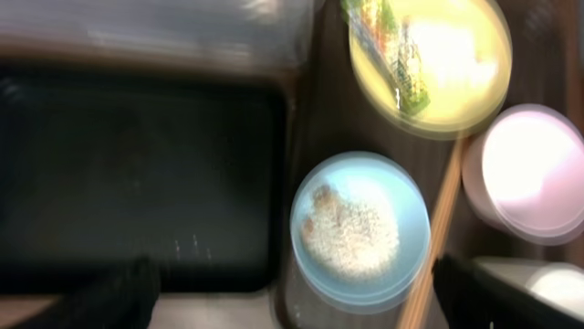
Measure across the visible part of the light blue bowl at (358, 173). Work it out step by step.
Actual size ≈ 14.0 cm
Edge pixels: (291, 232), (429, 232)
Size in pixels = 429 − 291 = 138 px
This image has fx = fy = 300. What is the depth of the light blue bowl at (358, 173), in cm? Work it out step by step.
Depth = focal length × actual size ÷ size in pixels = 300 × 14.0 ÷ 138 = 30.4 cm
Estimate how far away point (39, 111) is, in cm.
26.9
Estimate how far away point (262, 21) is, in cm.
31.0
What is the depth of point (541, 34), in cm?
35.6
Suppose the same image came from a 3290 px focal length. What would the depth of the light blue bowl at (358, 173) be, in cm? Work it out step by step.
Depth = focal length × actual size ÷ size in pixels = 3290 × 14.0 ÷ 138 = 333.8 cm
